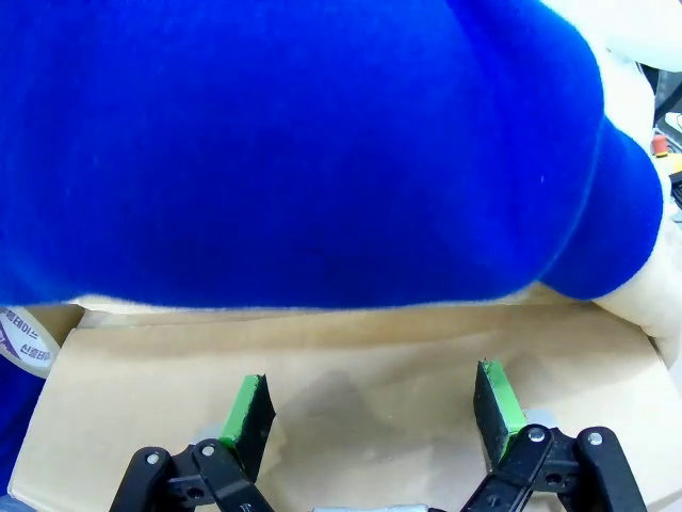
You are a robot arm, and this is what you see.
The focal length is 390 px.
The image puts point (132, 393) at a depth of 31 centimetres.
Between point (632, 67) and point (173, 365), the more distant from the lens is point (632, 67).
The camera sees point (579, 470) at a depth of 10 centimetres.
